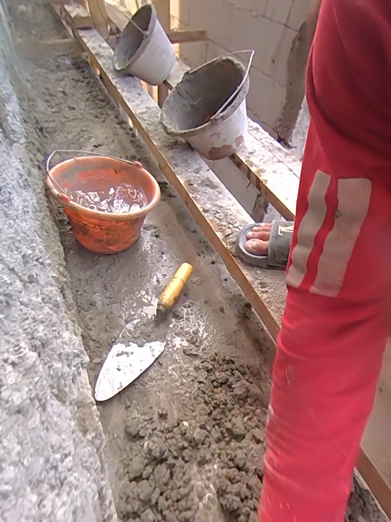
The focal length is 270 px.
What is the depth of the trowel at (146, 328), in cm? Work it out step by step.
Edge pixels: (191, 274), (94, 388)
True size ≈ 31.1 cm
Apparent size = √((191 - 94)² + (388 - 274)²) = 150 px
Depth = focal length × true size / apparent size = 270 × 31.1 / 150 = 56.0 cm
